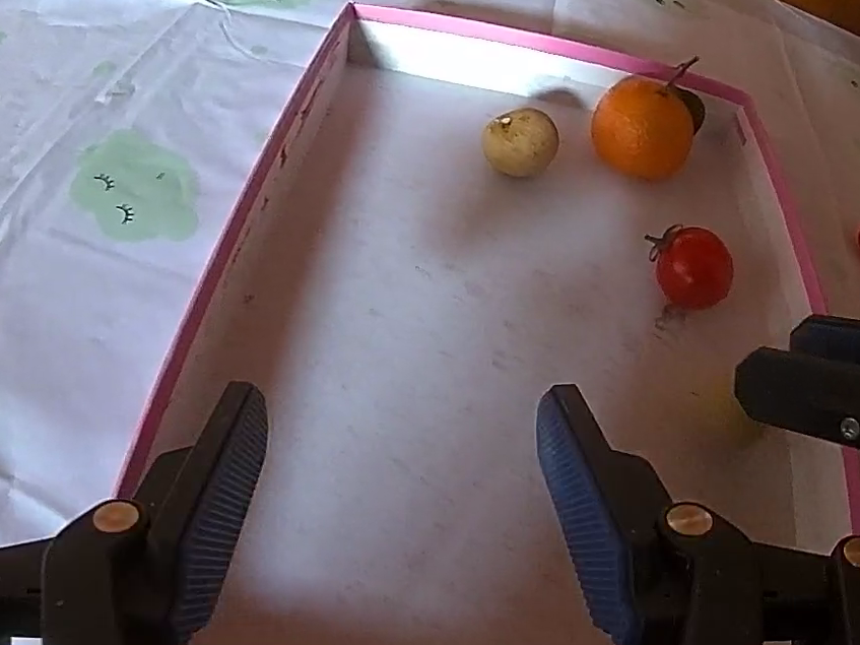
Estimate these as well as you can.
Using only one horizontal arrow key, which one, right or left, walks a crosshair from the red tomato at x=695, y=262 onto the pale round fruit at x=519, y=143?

left

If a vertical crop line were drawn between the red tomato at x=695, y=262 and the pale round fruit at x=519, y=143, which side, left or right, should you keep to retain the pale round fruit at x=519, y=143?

left

